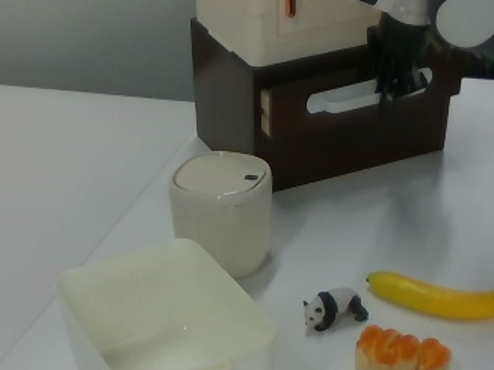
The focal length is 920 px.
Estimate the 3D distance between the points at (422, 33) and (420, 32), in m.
0.005
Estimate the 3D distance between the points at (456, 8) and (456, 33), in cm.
3.1
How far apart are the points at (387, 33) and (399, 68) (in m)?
0.066
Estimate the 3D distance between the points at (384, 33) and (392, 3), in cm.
6.2
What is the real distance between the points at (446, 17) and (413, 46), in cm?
18.0
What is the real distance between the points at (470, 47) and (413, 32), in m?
0.157
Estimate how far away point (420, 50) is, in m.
1.248
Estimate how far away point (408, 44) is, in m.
1.233
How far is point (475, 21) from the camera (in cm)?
104.1
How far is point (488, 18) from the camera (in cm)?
103.4
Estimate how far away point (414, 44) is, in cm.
123.3
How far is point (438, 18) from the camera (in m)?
1.067
